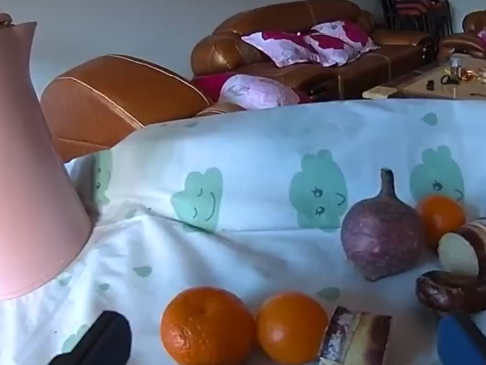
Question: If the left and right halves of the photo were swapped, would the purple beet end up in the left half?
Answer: yes

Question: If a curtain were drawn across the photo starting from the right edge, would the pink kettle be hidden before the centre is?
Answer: no

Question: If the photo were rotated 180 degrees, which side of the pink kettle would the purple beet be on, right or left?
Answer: left

